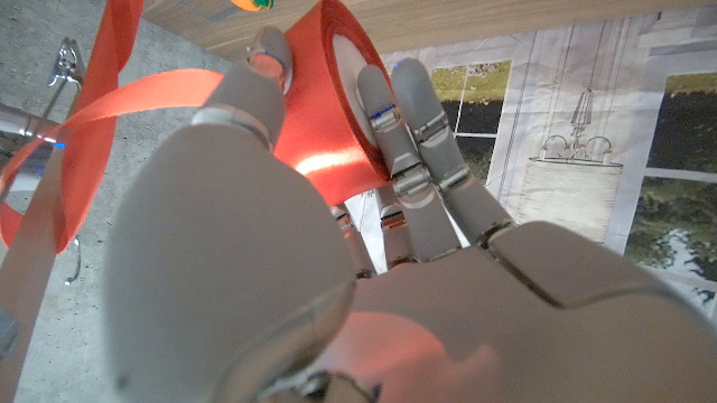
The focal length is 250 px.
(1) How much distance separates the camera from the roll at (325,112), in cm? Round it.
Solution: About 11 cm from the camera.
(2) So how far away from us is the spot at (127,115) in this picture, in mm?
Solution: Roughly 703 mm.
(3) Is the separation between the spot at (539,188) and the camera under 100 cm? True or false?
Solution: True
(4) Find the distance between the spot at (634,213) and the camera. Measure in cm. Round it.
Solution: Close to 35 cm.
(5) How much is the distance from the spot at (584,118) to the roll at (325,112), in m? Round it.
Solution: Just about 0.47 m.
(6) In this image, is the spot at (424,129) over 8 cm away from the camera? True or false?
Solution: True
